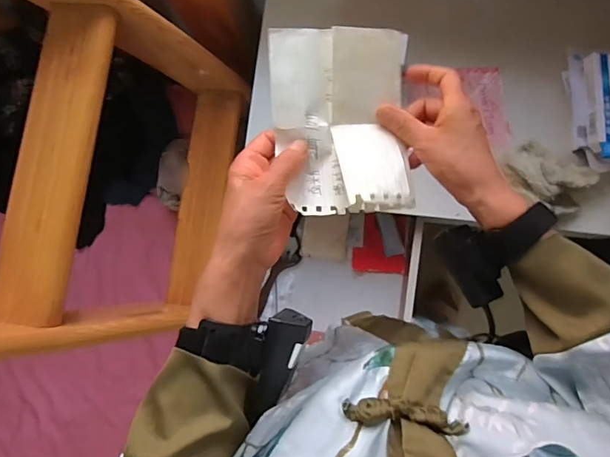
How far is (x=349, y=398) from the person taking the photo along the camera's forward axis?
0.999 ft

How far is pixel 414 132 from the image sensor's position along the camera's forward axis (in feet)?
1.240

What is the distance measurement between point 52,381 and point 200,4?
0.800 meters

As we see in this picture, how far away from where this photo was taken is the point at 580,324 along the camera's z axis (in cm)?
31.9

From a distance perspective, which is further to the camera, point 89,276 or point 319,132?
point 89,276

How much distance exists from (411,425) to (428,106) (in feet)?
0.883

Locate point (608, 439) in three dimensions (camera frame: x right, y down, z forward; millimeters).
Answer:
(175, 120, 258)

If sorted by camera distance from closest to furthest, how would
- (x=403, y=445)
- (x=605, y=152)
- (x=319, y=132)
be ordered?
(x=403, y=445) → (x=319, y=132) → (x=605, y=152)

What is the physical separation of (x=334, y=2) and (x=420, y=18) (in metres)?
0.148

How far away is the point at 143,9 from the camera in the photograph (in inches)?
20.39

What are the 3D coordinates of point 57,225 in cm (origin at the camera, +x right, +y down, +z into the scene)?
(-26.2, -0.6, 49.4)

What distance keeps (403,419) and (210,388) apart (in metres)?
0.139

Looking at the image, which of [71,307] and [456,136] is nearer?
[456,136]

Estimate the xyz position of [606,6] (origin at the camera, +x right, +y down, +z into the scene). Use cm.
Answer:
(47.1, -34.6, 62.6)

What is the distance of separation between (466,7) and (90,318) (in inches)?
35.88

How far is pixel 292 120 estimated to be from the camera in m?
0.388

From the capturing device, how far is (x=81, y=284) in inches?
38.16

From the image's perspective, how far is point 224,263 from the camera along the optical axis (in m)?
0.356

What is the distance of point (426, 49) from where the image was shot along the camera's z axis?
2.359 feet

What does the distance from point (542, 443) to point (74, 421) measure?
3.058 ft

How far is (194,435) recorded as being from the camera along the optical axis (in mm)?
337

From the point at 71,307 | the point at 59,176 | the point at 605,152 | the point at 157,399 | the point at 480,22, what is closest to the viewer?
the point at 157,399
